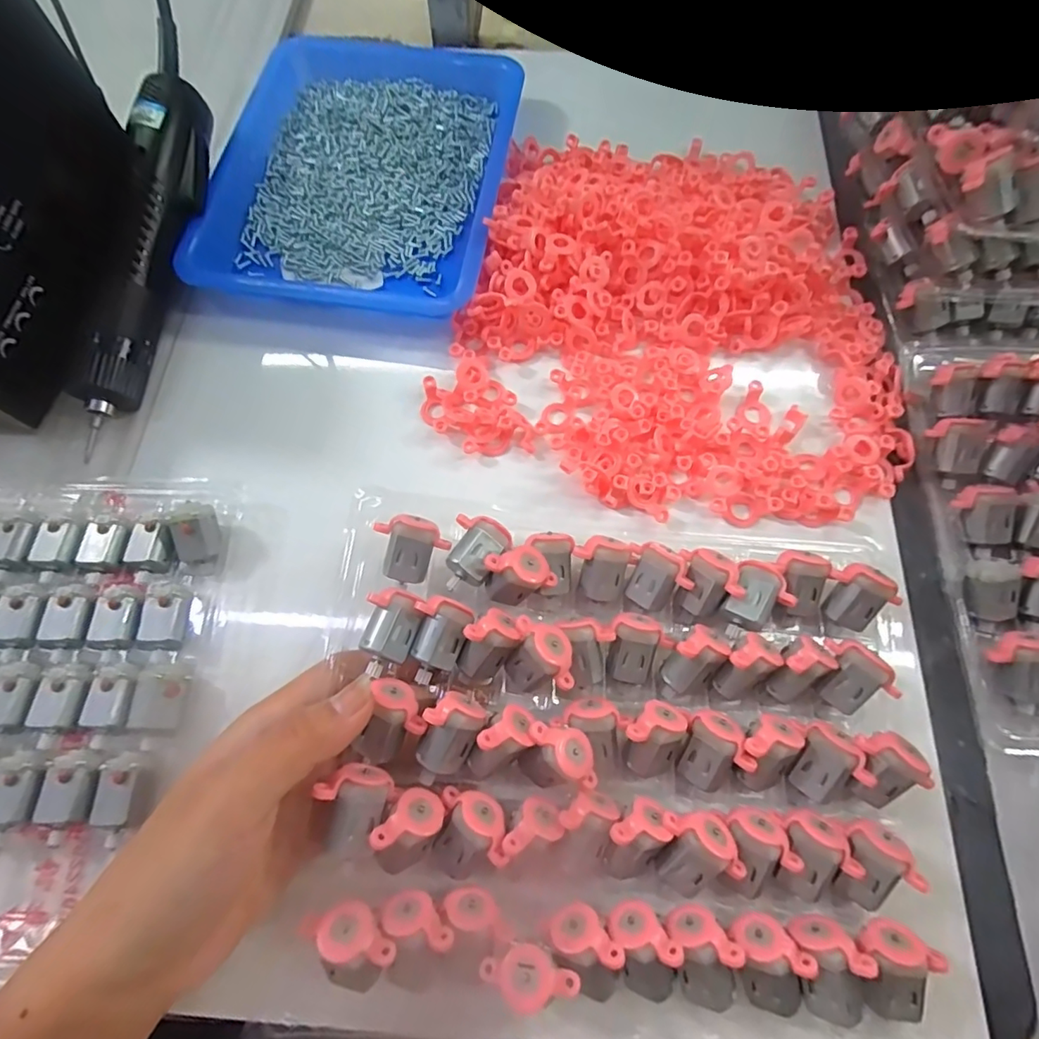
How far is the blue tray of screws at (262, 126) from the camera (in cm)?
34.8
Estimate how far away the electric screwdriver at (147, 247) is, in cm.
29.9
